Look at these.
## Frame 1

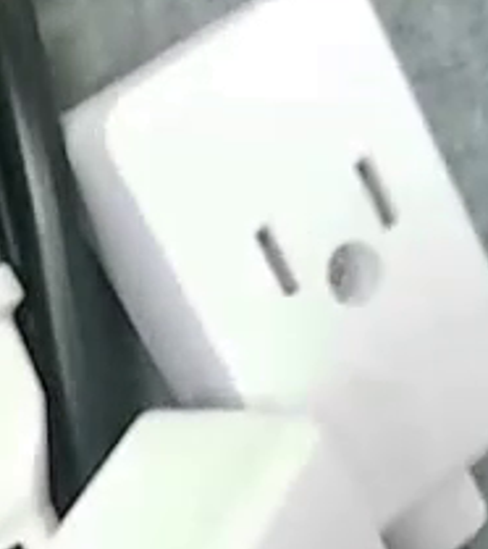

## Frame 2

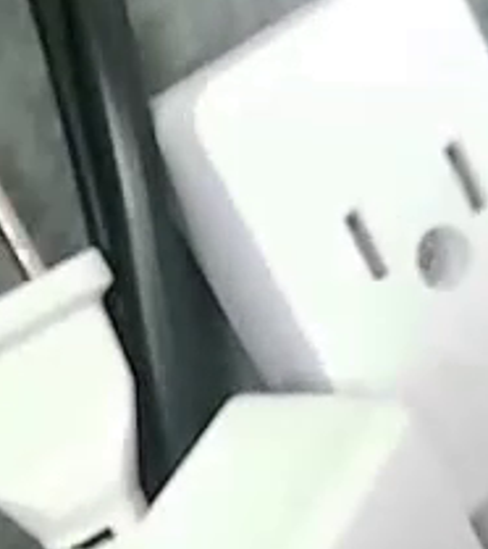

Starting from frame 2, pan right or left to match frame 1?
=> right
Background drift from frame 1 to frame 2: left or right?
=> right
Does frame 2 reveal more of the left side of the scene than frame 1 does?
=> yes
